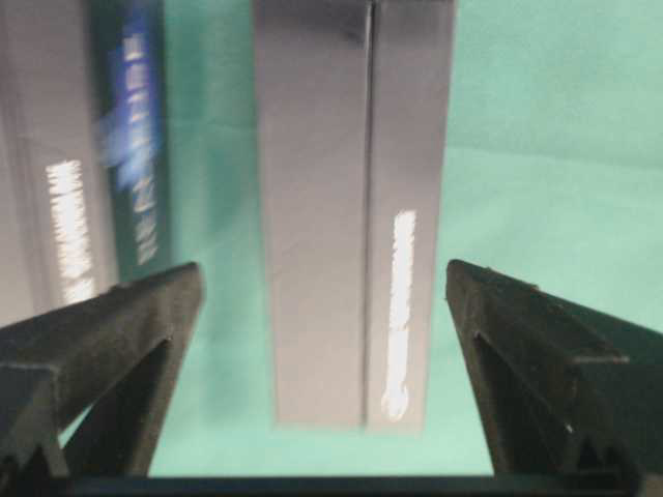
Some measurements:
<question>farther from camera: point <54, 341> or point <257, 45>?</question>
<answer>point <257, 45></answer>
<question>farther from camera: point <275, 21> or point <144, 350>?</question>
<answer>point <275, 21></answer>
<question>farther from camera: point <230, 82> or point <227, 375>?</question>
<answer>point <227, 375></answer>
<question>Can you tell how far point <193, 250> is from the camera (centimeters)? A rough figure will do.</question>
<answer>around 30 cm</answer>
